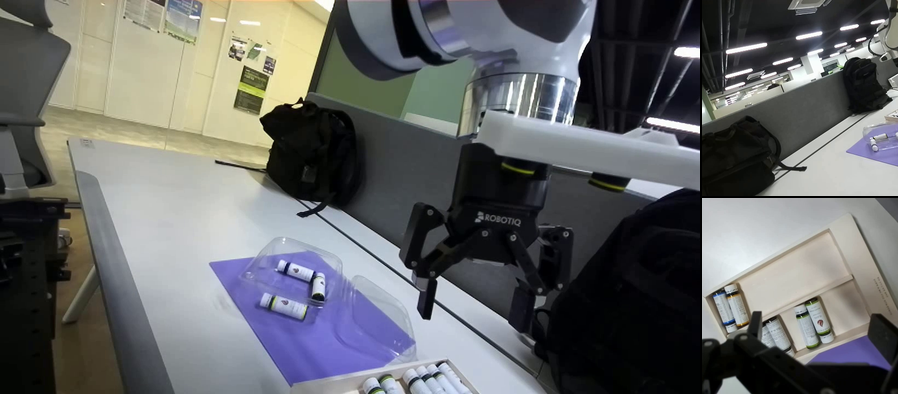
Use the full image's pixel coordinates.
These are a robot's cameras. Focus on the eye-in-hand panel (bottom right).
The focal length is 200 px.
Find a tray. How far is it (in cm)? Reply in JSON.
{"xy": [857, 252], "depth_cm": 30.3}
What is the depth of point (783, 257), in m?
0.35
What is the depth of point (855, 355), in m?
0.35
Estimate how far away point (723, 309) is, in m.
0.36
